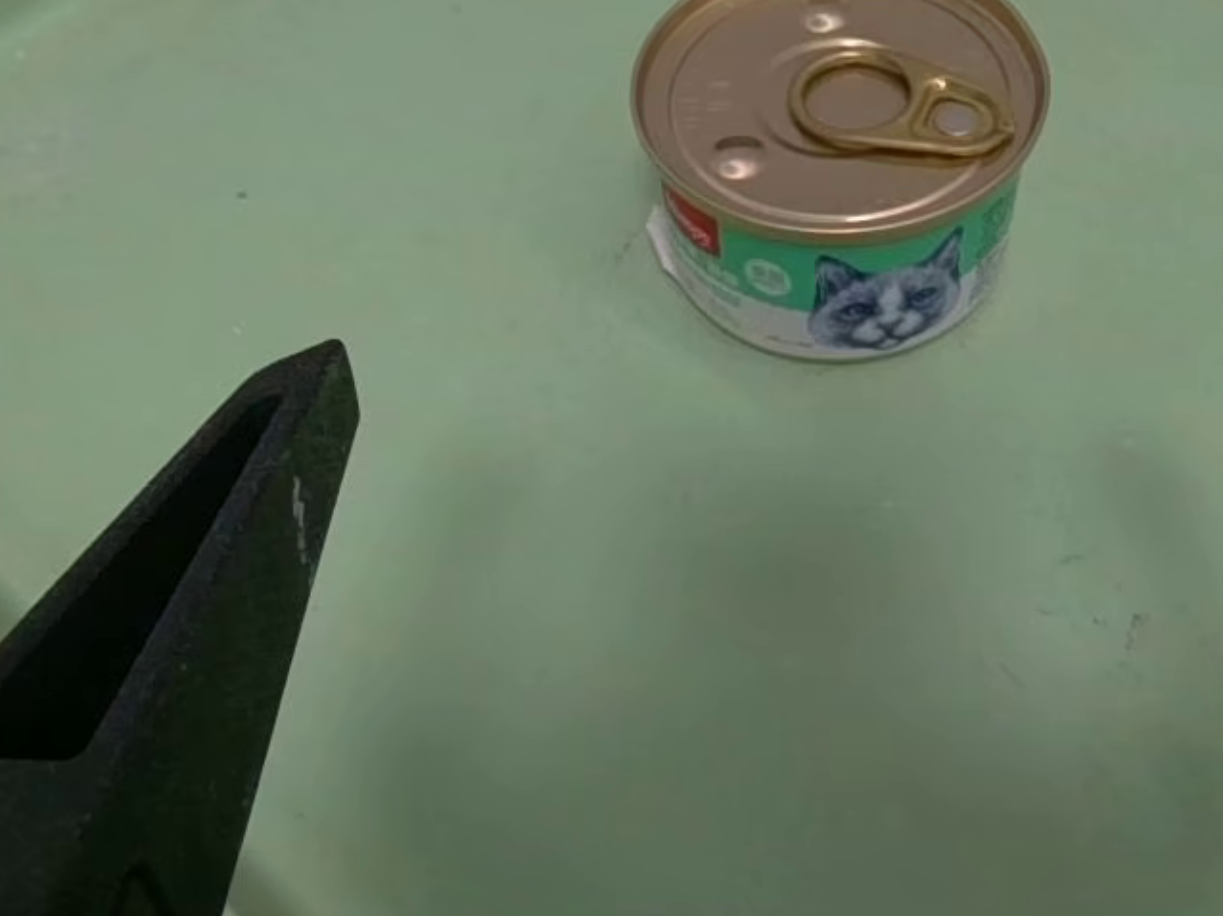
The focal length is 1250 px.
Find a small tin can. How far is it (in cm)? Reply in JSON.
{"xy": [838, 79], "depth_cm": 20.0}
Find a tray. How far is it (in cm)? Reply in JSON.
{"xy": [848, 765], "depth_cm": 17.4}
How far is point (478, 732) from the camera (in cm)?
18.0
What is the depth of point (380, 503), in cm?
20.2
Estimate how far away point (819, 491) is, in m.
0.198
